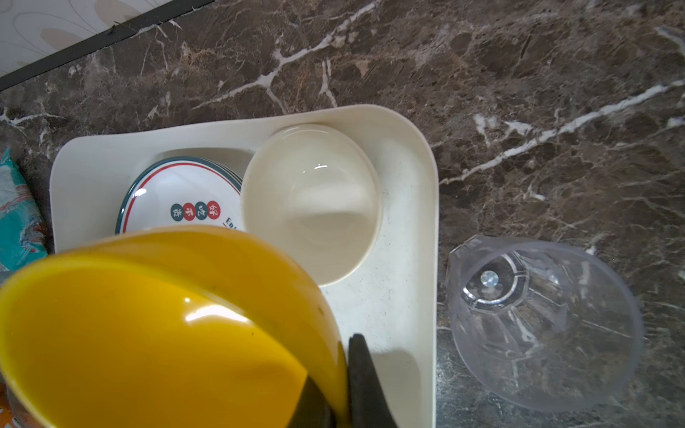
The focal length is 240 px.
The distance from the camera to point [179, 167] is 24.5 cm.
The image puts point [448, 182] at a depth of 21.4 cm.
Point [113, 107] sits 31.5 cm from the camera.
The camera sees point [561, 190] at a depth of 19.2 cm.
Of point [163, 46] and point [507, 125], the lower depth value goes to point [507, 125].
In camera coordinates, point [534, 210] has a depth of 19.7 cm.
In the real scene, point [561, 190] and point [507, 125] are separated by 6.4 cm, point to point.
